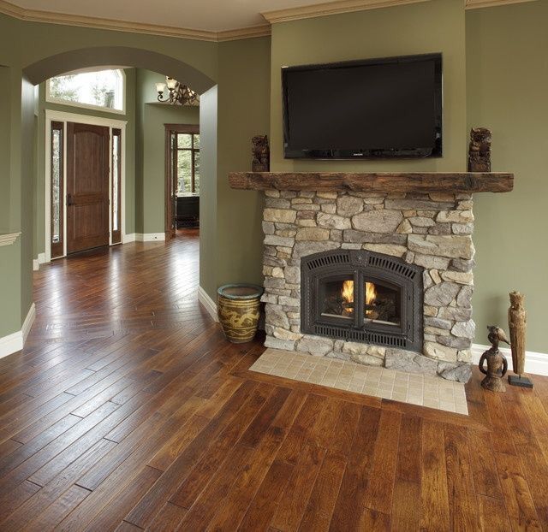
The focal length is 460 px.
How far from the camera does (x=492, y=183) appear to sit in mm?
2996

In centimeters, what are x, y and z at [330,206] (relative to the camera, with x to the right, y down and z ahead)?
(43, -46, 359)

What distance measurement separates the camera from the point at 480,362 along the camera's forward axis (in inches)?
131

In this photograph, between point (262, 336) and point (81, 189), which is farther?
point (81, 189)

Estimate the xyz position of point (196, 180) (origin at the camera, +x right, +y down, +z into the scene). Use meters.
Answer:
(-1.96, -2.16, 11.76)

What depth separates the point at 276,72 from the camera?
3703 mm

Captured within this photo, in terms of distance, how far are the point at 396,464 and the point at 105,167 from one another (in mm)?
7810

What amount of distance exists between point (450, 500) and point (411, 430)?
60 centimetres

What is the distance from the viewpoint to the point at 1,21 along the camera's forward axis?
11.6 feet

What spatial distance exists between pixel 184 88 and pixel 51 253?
3382 millimetres

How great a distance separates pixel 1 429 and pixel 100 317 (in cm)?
209

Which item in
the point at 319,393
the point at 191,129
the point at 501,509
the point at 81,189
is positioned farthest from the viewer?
the point at 191,129

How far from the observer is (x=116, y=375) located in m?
3.37

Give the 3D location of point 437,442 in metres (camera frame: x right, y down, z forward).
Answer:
(0.91, 0.98, 2.57)

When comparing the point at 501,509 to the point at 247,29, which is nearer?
the point at 501,509

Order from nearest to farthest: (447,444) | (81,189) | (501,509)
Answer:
(501,509) < (447,444) < (81,189)

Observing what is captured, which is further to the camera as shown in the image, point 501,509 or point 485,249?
point 485,249

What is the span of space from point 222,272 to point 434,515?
2.94m

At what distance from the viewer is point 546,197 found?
335 centimetres

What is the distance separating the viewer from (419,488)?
7.15 feet

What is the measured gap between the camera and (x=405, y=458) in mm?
2410

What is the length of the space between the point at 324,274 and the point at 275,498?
1.94 metres
